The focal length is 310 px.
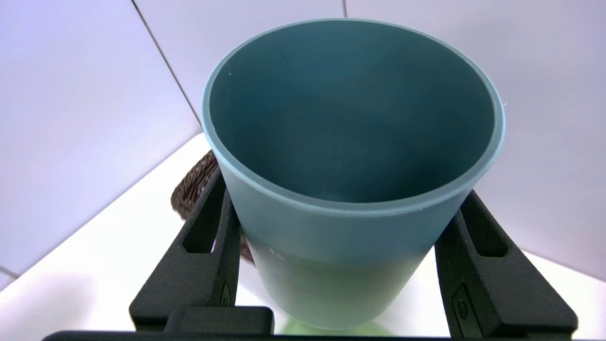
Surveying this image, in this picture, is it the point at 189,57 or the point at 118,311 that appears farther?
the point at 189,57

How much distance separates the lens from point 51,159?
0.47 meters

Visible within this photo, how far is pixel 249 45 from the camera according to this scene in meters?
0.09

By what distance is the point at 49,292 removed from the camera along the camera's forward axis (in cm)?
45.1

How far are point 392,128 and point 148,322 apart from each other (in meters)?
0.10

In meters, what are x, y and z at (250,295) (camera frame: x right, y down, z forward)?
(-0.069, 0.154, 0.385)

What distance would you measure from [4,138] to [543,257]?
2.296 feet

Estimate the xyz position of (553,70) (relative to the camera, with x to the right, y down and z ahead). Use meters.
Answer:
(0.184, -0.076, 0.226)

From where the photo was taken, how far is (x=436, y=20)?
0.25 meters

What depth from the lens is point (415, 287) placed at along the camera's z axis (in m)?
0.35

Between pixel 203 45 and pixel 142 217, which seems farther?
pixel 142 217

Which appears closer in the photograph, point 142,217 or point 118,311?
point 118,311

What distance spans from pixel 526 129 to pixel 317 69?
24.3 cm

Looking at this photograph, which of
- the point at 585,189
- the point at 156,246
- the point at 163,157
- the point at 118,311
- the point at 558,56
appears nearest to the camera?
the point at 558,56

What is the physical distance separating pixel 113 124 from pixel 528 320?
60.6 centimetres

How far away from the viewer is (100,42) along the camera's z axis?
464mm

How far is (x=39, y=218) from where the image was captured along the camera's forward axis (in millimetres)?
483

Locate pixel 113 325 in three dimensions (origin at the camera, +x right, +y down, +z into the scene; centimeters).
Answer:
(-24.8, 19.7, 39.3)

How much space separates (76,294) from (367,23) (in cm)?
53.7

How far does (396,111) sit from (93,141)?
554 millimetres

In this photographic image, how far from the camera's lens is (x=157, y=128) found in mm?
596

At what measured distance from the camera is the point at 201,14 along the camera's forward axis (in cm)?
42.8

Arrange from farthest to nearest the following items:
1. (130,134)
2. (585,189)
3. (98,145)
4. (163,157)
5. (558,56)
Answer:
(163,157) > (130,134) > (98,145) > (585,189) > (558,56)
